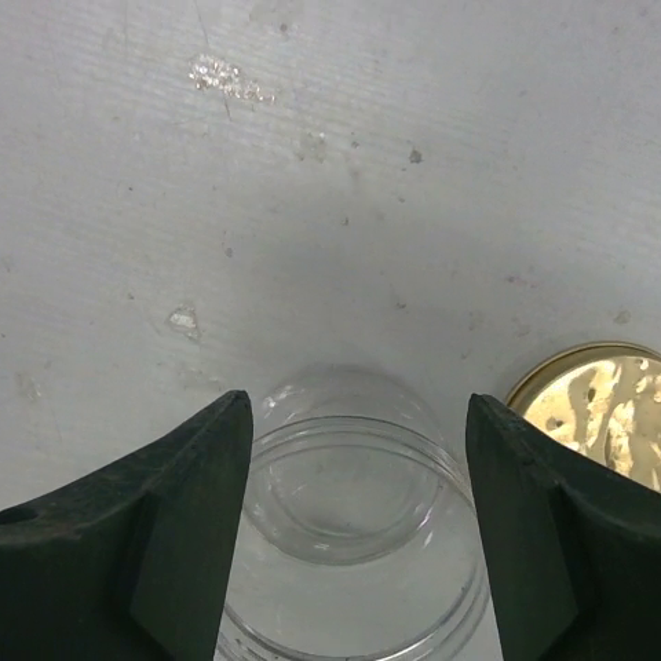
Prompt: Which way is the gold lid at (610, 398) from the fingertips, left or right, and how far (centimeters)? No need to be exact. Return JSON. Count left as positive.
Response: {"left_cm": -9}

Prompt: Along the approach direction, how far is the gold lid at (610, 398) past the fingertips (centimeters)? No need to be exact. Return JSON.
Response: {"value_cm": 3}

